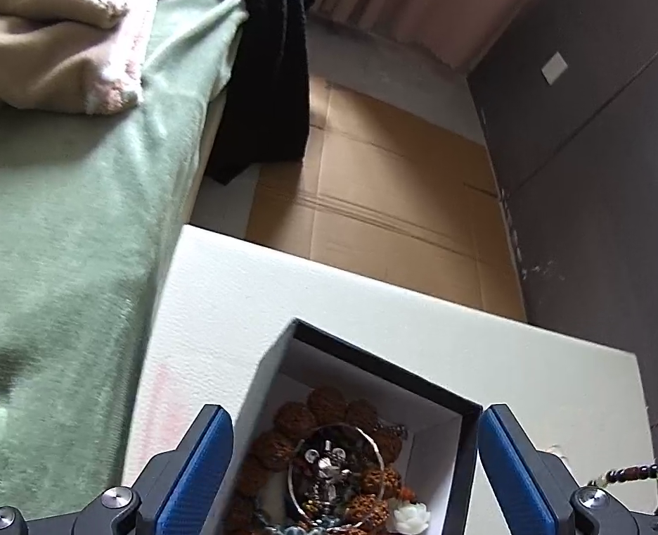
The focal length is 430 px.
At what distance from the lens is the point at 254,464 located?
169mm

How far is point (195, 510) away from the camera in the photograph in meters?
0.082

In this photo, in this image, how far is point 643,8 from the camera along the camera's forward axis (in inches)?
28.85

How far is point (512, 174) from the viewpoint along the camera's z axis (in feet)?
3.823

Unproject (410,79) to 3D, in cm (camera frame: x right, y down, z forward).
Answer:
(26.9, -64.7, 136.5)

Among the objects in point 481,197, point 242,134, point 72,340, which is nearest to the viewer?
point 72,340

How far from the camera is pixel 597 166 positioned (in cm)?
85.4

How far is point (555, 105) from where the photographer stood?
1.035m

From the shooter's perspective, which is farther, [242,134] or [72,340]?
[242,134]

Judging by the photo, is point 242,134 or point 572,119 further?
point 572,119

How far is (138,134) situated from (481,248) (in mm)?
928

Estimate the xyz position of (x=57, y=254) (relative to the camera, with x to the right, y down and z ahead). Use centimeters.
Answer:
(-14.9, -0.9, 20.4)

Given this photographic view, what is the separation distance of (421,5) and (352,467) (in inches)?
58.43

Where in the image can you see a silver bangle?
(343, 476)

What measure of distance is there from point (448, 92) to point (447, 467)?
147.3cm

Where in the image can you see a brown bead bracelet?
(294, 434)

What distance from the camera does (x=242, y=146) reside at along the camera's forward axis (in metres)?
0.774

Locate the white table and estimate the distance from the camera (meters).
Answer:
(350, 315), 0.259 meters

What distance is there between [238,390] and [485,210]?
105.8cm

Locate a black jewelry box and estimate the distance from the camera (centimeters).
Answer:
(448, 519), 16.5 centimeters

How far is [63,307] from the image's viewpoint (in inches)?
7.55
